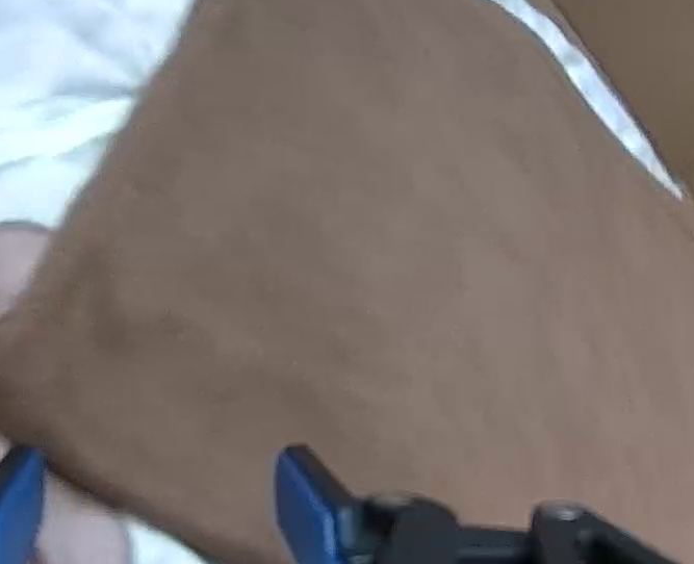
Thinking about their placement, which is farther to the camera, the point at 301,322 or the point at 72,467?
the point at 301,322

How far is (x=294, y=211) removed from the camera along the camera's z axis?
244mm

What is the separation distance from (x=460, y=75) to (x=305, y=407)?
0.221 metres

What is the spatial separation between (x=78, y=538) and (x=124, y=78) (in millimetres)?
156

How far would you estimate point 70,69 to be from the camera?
236 millimetres

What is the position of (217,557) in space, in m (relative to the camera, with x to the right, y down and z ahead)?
(-0.030, 0.070, 0.185)

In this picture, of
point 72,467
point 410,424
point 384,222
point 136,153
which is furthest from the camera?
point 384,222

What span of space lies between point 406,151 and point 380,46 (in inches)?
2.32

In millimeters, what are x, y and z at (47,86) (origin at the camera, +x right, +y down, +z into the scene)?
(-94, -63, 227)

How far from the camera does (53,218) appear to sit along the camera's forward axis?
206 millimetres

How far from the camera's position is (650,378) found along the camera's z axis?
0.386 metres

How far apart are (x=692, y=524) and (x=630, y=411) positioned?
3.02 inches

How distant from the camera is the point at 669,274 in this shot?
1.522 feet

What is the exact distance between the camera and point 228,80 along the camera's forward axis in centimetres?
24.6

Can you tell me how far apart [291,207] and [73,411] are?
10.2 centimetres

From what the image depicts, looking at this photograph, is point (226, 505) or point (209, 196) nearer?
point (226, 505)

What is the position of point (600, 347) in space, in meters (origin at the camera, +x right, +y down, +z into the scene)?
(0.124, 0.031, 0.357)

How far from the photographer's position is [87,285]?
18.3cm

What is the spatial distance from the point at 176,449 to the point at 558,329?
0.205 m

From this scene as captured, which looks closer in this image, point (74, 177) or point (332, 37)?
point (74, 177)

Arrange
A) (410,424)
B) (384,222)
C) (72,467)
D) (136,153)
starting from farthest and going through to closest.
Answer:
(384,222) > (410,424) > (136,153) > (72,467)

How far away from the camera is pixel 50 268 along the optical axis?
176 mm

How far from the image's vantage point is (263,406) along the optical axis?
0.673 ft
